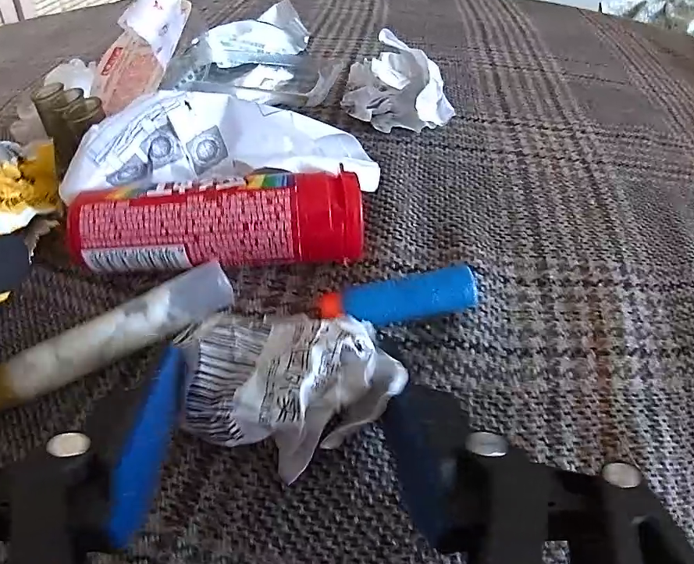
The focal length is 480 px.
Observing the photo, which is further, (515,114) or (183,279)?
(515,114)

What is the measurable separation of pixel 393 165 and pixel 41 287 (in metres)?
0.146

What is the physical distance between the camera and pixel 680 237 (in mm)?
165

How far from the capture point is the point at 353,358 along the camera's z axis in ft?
0.349

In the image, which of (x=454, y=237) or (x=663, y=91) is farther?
(x=663, y=91)

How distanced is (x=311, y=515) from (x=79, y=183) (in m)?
0.127

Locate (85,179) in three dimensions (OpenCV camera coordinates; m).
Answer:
(-0.088, -0.034, 0.143)

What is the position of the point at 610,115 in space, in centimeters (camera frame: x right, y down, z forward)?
(15.4, -8.9, 23.4)

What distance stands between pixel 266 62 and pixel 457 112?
10.2 cm

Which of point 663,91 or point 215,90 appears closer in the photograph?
point 215,90

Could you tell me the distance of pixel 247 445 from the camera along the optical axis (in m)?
0.115

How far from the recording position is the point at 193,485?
0.107m

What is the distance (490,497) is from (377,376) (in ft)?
0.139

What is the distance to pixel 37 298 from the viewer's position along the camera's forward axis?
0.144 meters

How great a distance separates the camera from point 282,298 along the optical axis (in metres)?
0.148

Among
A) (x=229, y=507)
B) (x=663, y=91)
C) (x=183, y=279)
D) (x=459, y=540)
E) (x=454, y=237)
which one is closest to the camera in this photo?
(x=459, y=540)

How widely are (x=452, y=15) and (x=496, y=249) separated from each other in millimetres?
280

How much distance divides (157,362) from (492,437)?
72 millimetres

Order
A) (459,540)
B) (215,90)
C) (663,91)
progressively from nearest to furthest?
(459,540), (215,90), (663,91)

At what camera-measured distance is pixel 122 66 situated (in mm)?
181

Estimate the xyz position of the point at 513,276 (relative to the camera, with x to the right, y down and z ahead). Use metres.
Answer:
(0.056, -0.001, 0.154)

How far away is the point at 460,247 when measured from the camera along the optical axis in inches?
6.36

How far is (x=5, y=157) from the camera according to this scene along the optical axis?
13.5cm
